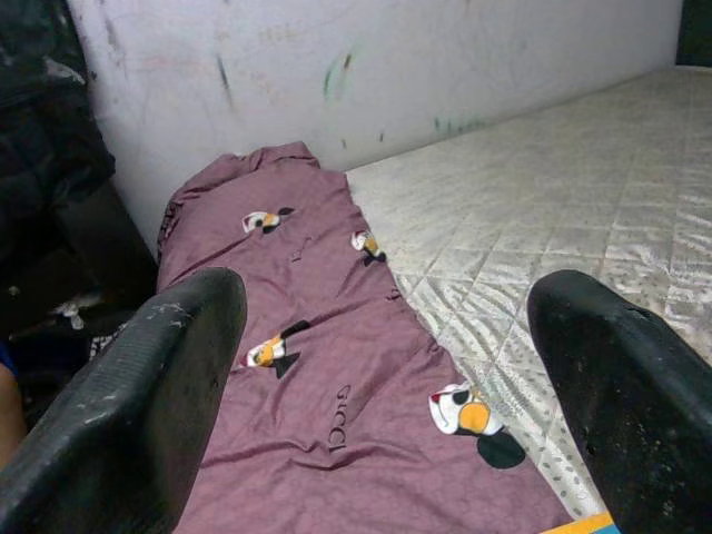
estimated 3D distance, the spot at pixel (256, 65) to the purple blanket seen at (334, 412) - 0.968 m
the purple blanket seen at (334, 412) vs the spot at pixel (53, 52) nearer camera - the purple blanket seen at (334, 412)
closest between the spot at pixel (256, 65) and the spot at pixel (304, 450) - the spot at pixel (304, 450)
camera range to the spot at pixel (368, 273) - 0.826 m
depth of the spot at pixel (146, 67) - 1.122 m
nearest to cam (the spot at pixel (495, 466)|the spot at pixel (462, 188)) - the spot at pixel (495, 466)
